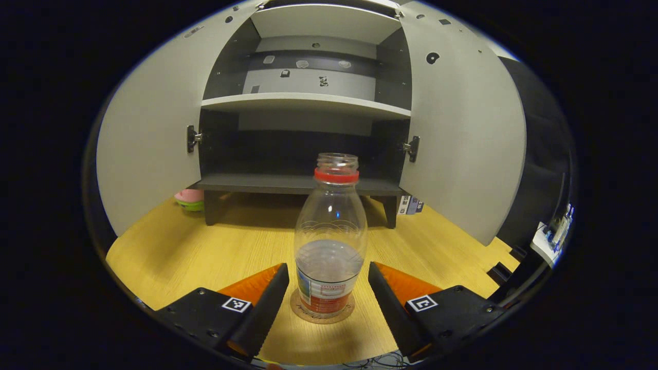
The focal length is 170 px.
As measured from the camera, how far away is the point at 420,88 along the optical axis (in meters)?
0.245

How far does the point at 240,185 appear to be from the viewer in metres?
0.286

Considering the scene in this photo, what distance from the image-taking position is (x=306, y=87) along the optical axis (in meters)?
0.473

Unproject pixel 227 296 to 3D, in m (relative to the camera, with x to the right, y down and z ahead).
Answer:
(-0.067, 0.082, 0.070)

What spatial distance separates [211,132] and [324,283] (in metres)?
0.390

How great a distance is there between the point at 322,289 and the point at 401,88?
0.491 meters

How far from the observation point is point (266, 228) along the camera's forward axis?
13.99 inches

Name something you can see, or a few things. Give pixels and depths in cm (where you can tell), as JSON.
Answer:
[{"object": "clear bottle", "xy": [331, 241]}, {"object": "round coaster", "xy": [321, 319]}, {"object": "cabinet", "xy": [298, 183], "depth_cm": 32.3}]

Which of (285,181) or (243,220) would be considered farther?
(243,220)

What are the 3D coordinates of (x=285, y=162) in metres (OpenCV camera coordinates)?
(-0.127, -0.084, 0.462)

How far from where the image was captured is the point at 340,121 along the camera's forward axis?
0.498 meters

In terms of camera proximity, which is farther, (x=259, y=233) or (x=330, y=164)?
(x=259, y=233)

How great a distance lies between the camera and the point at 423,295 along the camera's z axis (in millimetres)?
71

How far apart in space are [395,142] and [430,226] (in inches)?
11.67

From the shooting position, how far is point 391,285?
95 millimetres

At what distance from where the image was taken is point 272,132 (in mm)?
478

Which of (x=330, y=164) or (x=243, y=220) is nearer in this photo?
(x=330, y=164)

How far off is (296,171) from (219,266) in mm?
293
